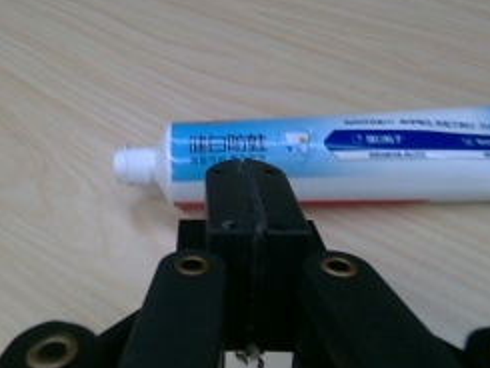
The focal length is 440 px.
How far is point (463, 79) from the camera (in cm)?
23.3
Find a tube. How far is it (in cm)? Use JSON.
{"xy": [375, 155], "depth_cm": 17.7}
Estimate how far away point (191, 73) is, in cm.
26.1
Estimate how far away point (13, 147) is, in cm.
24.0
